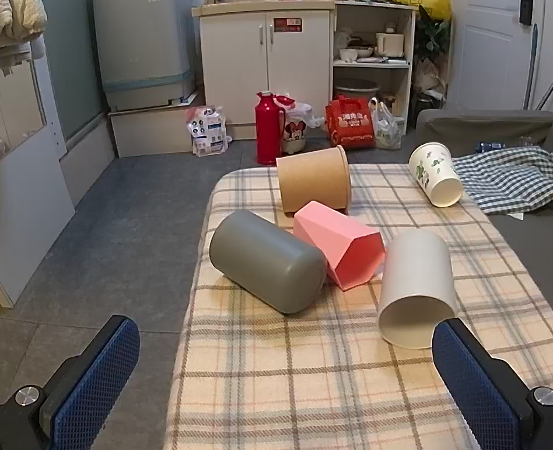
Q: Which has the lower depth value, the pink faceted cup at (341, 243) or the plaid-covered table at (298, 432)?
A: The plaid-covered table.
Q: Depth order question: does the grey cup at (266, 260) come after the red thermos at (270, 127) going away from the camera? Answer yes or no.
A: No.
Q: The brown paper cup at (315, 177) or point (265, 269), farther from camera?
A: The brown paper cup at (315, 177).
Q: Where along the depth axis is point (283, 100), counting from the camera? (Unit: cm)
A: 164.1 cm.
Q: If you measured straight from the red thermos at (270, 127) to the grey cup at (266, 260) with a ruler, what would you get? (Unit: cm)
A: 144.7 cm.
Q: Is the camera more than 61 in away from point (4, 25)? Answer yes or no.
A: No.
